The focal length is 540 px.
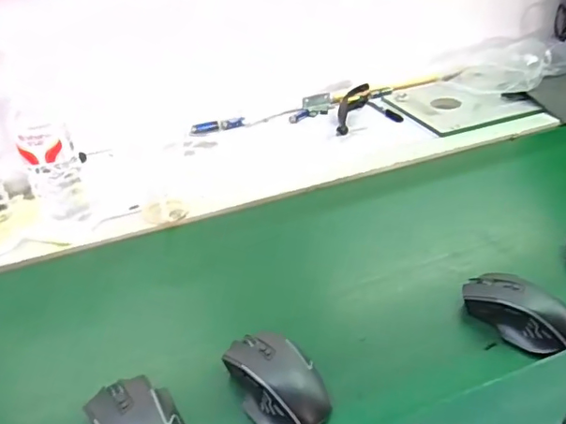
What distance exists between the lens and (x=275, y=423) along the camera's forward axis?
46.9cm

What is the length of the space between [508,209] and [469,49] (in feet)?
1.68

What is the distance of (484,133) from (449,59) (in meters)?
0.27

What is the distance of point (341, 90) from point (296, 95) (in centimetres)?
9.3

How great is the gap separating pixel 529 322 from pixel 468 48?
2.483 ft

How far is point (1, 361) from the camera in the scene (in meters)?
0.70

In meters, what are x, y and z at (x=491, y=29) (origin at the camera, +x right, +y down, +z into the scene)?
(0.433, -0.379, 1.114)

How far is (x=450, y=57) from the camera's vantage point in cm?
111.4

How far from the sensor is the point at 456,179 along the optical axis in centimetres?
80.8

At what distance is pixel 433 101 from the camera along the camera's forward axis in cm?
102.9

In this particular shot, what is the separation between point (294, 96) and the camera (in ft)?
3.43

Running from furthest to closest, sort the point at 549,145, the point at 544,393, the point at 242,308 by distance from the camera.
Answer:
the point at 549,145 → the point at 242,308 → the point at 544,393

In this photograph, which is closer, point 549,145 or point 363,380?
point 363,380

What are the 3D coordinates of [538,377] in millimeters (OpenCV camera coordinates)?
(228, 148, 477)

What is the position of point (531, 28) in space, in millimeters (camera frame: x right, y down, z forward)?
(530, -391, 1141)

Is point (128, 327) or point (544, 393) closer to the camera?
point (544, 393)

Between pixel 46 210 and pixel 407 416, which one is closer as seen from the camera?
pixel 407 416

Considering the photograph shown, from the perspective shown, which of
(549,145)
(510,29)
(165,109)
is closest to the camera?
(549,145)

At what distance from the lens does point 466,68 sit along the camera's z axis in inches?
44.13

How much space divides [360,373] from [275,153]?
1.612 ft

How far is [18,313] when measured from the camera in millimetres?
718

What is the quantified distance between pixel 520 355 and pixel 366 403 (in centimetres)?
16.0

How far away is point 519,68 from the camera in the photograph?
1.06m
